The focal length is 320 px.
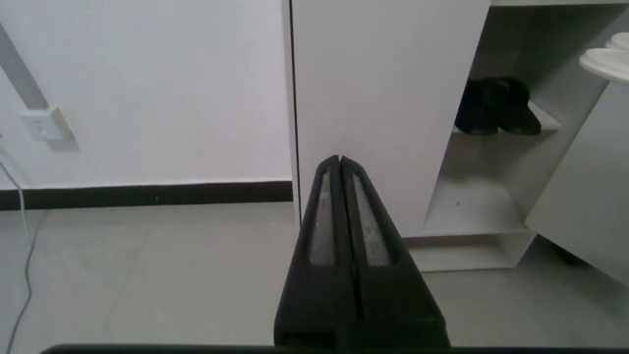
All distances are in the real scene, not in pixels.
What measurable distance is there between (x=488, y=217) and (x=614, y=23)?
0.360m

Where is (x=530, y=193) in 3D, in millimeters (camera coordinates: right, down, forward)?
(425, 23, 624)

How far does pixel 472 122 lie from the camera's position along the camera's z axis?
0.528 m

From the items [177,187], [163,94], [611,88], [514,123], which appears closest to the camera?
[611,88]

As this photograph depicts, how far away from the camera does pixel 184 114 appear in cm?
70.2

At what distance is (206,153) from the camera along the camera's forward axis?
765 millimetres

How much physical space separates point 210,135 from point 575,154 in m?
0.693

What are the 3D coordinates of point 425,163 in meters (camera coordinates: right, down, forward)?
(0.177, -0.028, 0.505)

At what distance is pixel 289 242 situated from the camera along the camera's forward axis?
0.760 meters

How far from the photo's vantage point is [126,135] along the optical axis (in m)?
0.727

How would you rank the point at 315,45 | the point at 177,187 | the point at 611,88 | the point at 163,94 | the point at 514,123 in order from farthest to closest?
the point at 177,187
the point at 163,94
the point at 514,123
the point at 611,88
the point at 315,45

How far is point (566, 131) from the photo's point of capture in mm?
530

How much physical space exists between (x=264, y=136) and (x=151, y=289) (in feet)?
1.342

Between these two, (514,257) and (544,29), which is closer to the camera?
(544,29)

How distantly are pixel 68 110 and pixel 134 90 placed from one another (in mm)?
157

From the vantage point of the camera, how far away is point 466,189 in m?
0.708

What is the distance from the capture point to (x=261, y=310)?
2.105 feet

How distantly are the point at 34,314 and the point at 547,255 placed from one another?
1111mm

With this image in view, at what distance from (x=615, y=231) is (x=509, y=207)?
0.571 ft

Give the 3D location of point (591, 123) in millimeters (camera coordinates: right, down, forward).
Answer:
(417, -87, 477)

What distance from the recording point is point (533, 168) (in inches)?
24.16

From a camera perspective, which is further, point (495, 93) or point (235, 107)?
point (235, 107)

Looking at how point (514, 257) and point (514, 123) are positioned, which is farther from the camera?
point (514, 257)
